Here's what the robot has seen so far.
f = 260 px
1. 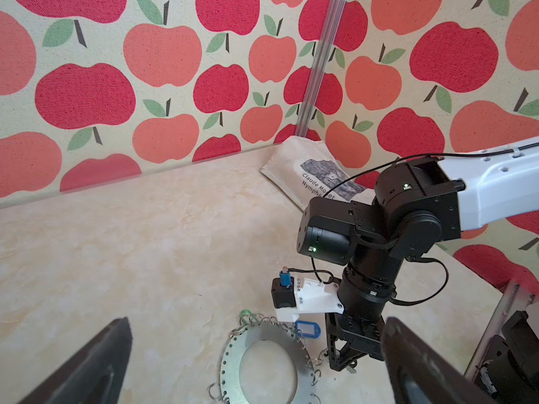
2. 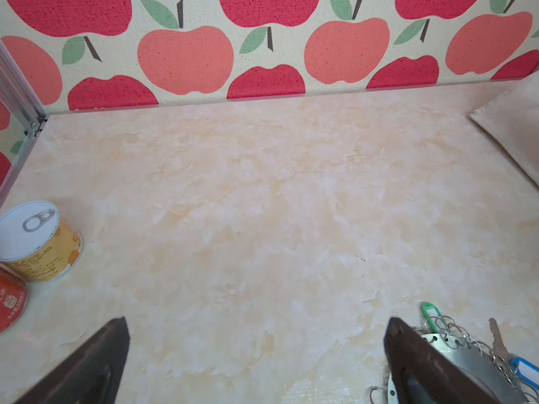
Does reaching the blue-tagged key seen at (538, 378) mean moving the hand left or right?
Right, as far as I can tell.
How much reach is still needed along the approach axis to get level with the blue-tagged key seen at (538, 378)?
Still 0.10m.
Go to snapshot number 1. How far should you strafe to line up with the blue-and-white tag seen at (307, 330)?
Around 0.09m right.
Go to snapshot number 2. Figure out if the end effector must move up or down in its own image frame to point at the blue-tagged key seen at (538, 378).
Down, in its own frame.
